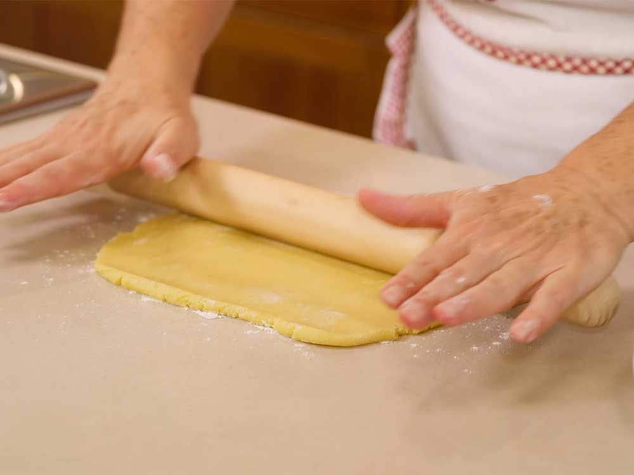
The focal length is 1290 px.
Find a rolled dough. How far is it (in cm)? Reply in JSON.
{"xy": [252, 280], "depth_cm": 89.6}
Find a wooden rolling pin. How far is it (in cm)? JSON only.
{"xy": [311, 223], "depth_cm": 92.0}
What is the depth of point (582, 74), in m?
1.055
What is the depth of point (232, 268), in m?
0.912
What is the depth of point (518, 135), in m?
1.115
